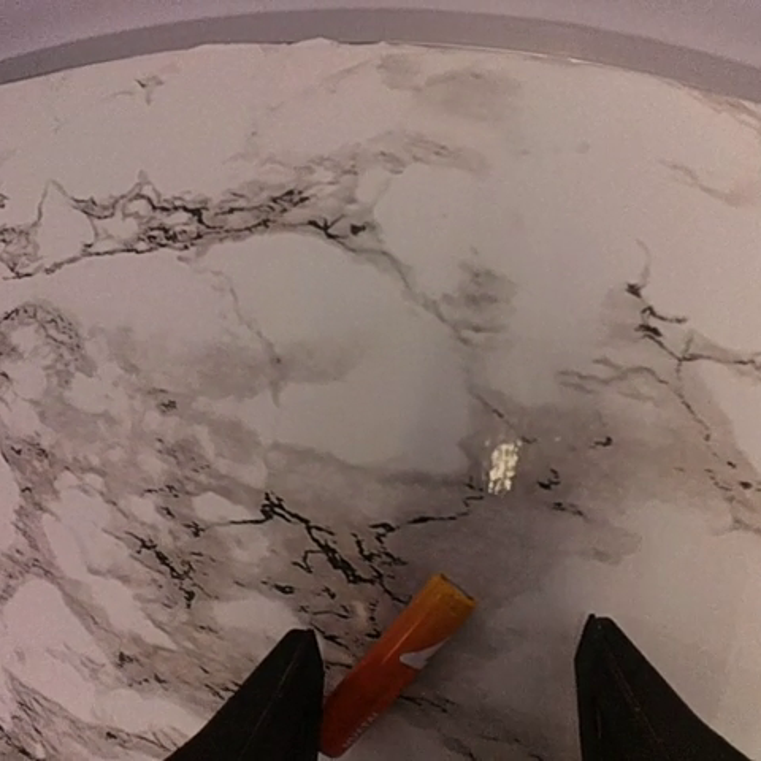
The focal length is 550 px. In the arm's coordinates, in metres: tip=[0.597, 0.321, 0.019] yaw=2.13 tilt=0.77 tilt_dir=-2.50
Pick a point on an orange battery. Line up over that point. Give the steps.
Orange battery: pixel (438, 611)
Where the gripper would land: (449, 649)
Error right in the image ≈ -0.001 m
Error up in the image ≈ 0.008 m
Image right, in the arm's axes = (cos(yaw), sin(yaw)) = (cos(2.13), sin(2.13)) = (-0.531, 0.848)
Image up, in the arm's axes = (-sin(yaw), cos(yaw)) = (-0.848, -0.531)
Move = error right × image right + error up × image up = -0.001 × (-0.531, 0.848) + 0.008 × (-0.848, -0.531) = (-0.006, -0.005) m
Goal = tip + move = (0.597, 0.321) + (-0.006, -0.005) = (0.591, 0.316) m
Length of the move = √((-0.006)² + (-0.005)²) = 0.008 m
Lined up already (within 0.02 m)? 0.008 < 0.02, so yes
